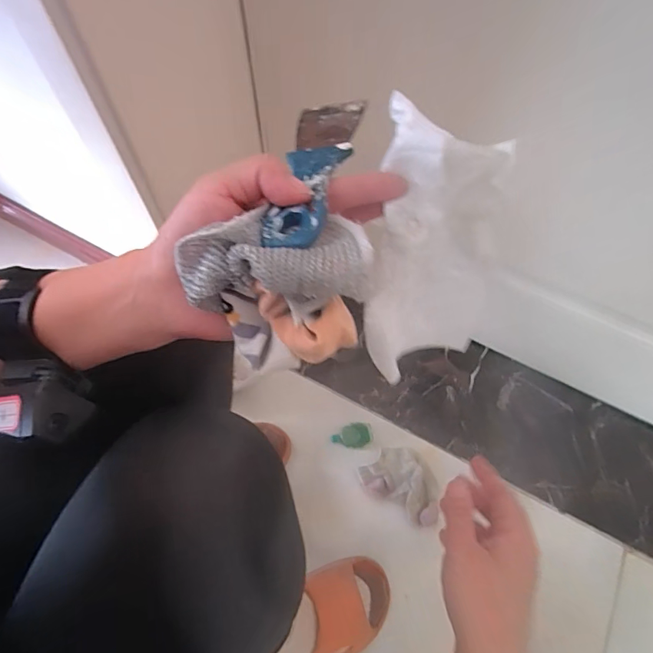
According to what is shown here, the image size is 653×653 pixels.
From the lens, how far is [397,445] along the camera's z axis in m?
0.682

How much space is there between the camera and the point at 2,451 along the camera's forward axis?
0.383 meters

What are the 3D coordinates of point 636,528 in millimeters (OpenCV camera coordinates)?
(451, 293, 638)

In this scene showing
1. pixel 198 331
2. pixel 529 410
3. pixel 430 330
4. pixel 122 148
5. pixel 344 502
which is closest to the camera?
pixel 198 331

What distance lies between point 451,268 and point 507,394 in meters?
0.525

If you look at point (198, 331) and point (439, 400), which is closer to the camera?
point (198, 331)

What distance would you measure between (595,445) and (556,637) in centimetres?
27.8

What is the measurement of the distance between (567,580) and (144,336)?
0.674m

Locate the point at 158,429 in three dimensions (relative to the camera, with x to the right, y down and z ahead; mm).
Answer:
(-100, 61, 262)

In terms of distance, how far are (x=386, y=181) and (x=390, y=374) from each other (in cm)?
13.4

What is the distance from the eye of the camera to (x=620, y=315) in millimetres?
571

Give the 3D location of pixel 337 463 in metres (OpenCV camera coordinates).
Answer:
(0.016, 0.208, 0.667)

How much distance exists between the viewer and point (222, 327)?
230 mm

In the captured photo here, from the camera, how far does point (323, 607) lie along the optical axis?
0.548 m

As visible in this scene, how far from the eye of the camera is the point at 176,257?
0.201 m

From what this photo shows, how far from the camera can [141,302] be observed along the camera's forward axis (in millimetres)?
222

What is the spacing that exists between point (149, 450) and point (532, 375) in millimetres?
662

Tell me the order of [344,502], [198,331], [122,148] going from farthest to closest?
[344,502]
[122,148]
[198,331]

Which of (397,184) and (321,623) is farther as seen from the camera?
(321,623)

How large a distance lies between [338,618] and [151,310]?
50.0cm

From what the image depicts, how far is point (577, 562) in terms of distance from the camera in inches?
24.49

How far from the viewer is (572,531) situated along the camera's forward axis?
63.7 cm
